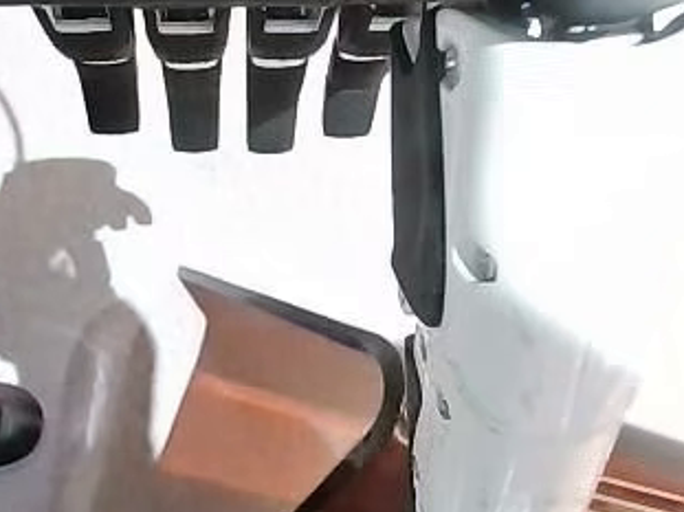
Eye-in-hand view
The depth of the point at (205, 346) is 604 millimetres.
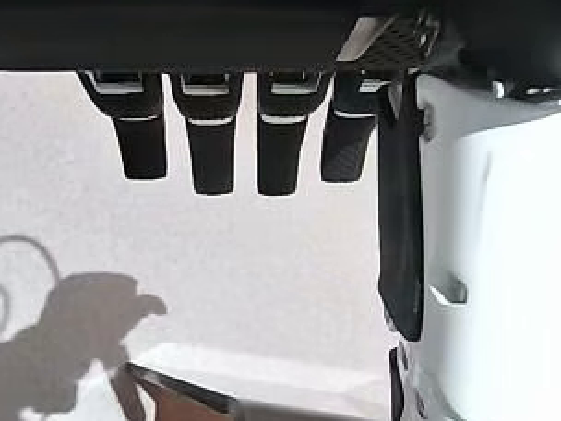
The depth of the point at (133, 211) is 672 millimetres.
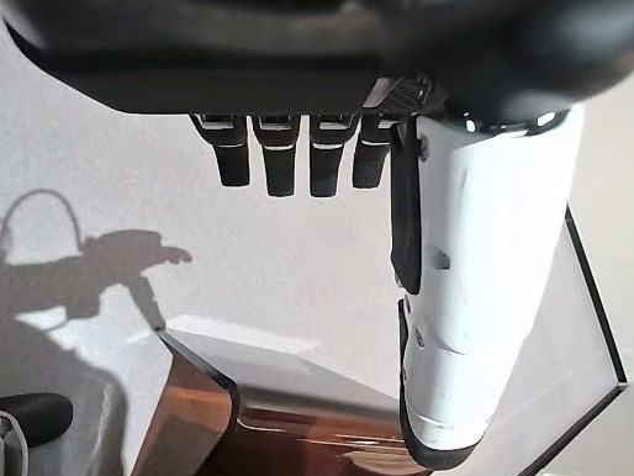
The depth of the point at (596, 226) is 1500 millimetres.
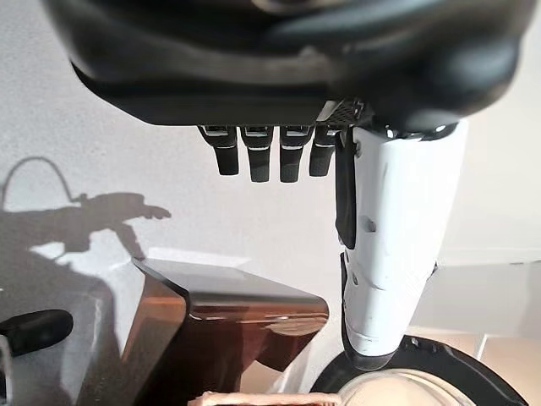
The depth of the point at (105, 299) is 555 millimetres.
